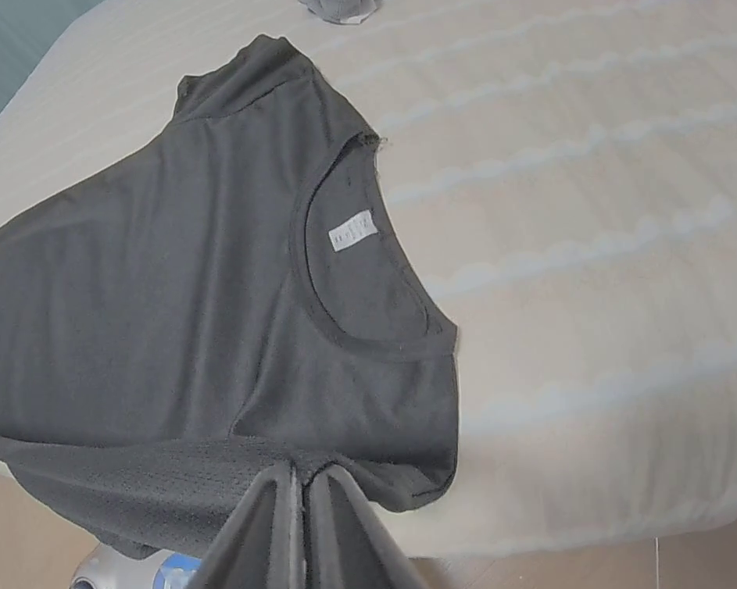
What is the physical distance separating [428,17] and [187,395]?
416 mm

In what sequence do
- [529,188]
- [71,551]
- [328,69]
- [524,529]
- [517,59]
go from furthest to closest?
[71,551] > [328,69] > [517,59] > [529,188] > [524,529]

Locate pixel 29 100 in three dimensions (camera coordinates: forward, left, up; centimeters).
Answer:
(73.2, 85.5, 49.5)

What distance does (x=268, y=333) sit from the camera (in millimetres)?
249

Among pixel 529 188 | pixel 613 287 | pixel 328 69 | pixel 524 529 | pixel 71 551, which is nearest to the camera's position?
pixel 524 529

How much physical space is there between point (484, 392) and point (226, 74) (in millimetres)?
422

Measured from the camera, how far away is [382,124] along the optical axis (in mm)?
312

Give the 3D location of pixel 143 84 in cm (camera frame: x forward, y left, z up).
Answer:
(49.1, 32.7, 31.2)

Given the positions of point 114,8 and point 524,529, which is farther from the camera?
point 114,8

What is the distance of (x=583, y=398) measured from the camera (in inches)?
7.57

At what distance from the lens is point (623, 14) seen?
0.299 meters

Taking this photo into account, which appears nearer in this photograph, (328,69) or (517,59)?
(517,59)

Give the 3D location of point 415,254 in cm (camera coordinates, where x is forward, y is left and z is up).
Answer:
(25.3, -3.0, 2.5)

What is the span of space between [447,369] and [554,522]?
0.095 meters

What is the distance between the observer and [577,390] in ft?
0.638

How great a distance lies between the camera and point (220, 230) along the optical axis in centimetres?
29.6

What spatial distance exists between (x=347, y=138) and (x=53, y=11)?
6.666ft

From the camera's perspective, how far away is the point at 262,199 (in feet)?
0.997

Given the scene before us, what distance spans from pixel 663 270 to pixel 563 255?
0.192 ft

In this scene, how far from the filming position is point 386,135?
305mm

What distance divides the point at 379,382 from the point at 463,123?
0.200 m

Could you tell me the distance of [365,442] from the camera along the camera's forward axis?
208mm

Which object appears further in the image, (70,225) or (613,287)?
(70,225)
